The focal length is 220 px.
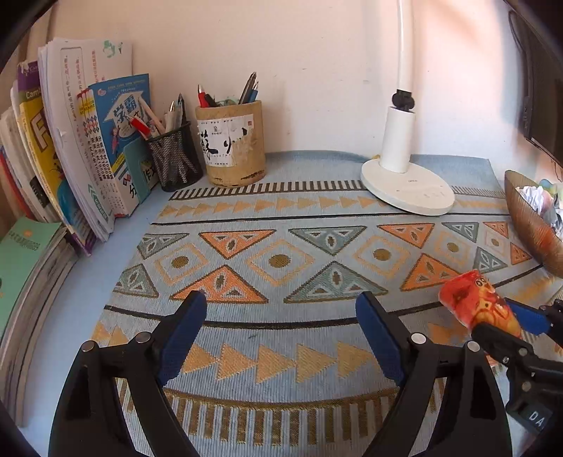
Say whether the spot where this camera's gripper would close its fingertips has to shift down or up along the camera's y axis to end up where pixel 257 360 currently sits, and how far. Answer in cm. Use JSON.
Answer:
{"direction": "down", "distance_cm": 5.0}

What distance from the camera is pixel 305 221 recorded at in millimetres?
239

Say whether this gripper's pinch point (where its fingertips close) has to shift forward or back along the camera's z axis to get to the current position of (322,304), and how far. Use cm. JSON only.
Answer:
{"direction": "forward", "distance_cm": 2.9}

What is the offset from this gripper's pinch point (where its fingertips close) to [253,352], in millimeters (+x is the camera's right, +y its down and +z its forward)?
(-18, 46, 2)

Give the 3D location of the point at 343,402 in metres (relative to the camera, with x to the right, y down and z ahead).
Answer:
(0.040, 0.105, 0.101)

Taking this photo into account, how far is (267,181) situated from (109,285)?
0.255 meters

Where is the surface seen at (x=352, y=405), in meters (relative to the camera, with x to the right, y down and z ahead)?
(0.046, 0.107, 0.098)

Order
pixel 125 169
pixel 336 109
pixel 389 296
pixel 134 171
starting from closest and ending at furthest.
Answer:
pixel 389 296, pixel 125 169, pixel 134 171, pixel 336 109

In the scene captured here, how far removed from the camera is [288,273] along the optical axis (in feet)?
0.609

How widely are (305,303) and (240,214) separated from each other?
0.138m

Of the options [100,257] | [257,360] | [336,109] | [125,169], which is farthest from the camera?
[336,109]

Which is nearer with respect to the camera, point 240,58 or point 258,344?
point 258,344

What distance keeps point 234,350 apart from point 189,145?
309 millimetres

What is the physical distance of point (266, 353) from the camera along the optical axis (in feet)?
0.434

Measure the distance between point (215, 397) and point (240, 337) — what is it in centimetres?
4.9

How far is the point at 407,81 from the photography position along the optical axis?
0.680 ft

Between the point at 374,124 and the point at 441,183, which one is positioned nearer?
the point at 441,183

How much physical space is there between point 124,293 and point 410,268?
0.918 feet

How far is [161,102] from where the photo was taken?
291 millimetres

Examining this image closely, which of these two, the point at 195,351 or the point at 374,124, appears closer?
the point at 195,351

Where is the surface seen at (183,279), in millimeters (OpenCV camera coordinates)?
(-89, 41, 185)

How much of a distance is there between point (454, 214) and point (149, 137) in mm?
471

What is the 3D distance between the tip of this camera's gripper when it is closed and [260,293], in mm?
46

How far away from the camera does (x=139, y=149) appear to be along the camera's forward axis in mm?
282

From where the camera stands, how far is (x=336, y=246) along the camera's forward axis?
0.676 ft

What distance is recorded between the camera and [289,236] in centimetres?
22.1

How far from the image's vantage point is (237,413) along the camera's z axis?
9.9 centimetres
